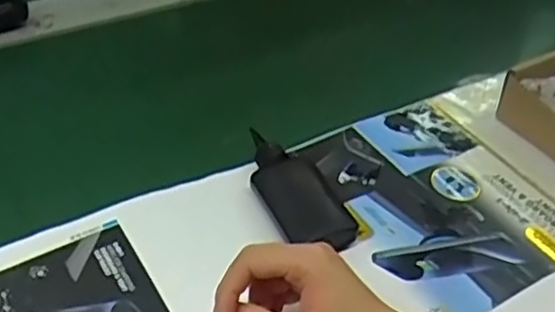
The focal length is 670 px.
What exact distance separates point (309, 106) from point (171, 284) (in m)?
0.710

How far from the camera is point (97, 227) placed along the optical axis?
516mm

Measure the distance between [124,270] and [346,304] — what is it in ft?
0.578

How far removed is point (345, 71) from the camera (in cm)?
106.0

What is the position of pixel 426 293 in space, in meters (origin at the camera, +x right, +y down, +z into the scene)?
(0.108, 0.100, 0.487)

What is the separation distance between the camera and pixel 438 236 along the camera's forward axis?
52.9cm

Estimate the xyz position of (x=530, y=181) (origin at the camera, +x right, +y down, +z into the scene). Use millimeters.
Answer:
(221, 22, 582)

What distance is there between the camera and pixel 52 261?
494mm

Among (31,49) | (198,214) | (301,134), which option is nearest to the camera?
(198,214)

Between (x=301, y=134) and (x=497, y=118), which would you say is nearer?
(x=497, y=118)

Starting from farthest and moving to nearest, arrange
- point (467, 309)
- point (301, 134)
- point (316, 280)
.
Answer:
point (301, 134), point (467, 309), point (316, 280)

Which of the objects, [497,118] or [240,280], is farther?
[497,118]

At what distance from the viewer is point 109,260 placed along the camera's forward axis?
1.618 ft

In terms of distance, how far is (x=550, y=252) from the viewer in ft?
1.745

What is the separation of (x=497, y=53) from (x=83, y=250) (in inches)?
29.50

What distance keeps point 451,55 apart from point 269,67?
28.0 centimetres

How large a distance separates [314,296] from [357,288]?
0.099ft

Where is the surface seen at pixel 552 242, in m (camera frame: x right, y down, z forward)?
(0.221, 0.070, 0.536)

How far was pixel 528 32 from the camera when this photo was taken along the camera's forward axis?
91.7cm

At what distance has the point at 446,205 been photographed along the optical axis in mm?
558

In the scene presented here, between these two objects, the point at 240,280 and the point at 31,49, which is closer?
the point at 240,280

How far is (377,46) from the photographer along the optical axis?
981 mm

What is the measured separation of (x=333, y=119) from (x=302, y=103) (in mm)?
62
